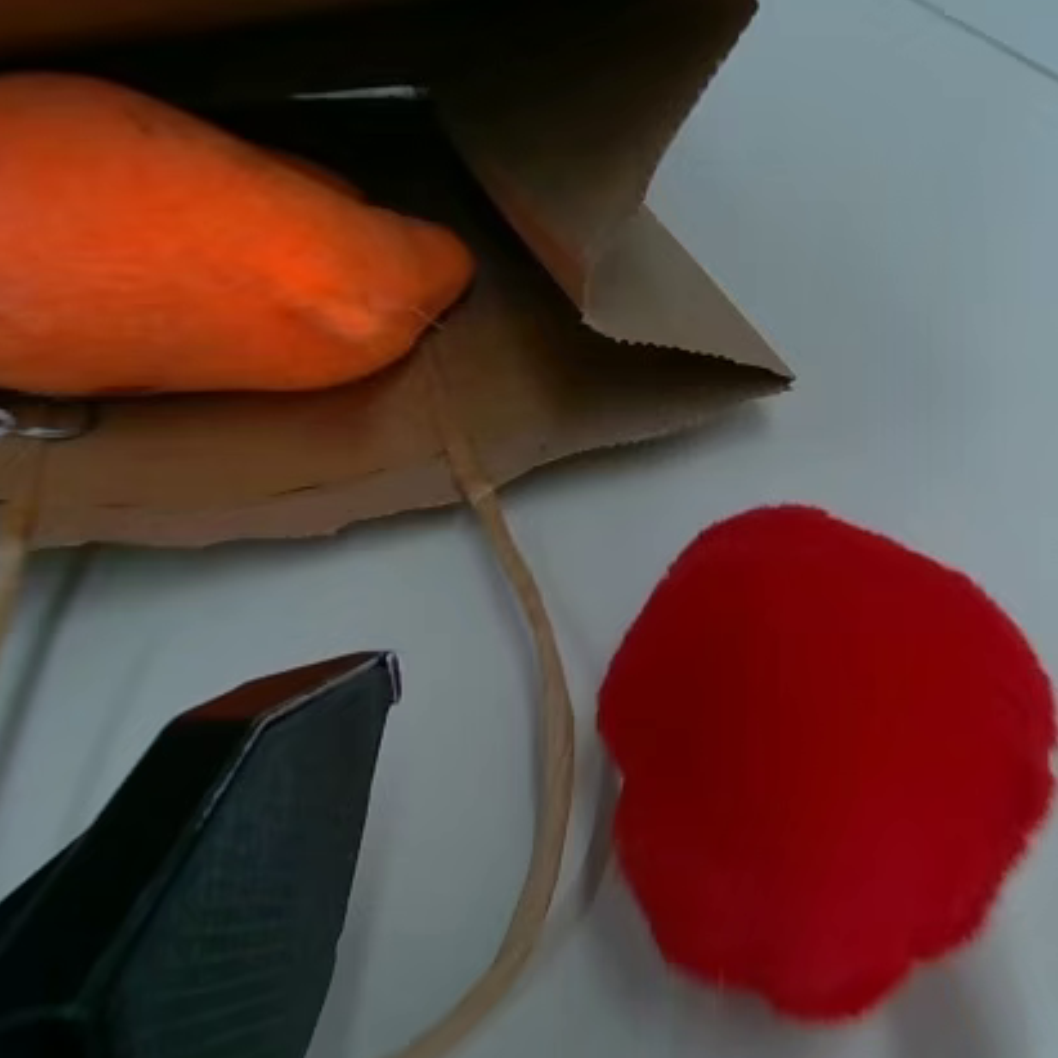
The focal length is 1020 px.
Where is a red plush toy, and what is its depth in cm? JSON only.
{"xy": [835, 750], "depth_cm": 10.9}
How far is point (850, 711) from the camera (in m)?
0.111
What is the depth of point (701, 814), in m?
0.113
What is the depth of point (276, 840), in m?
0.074
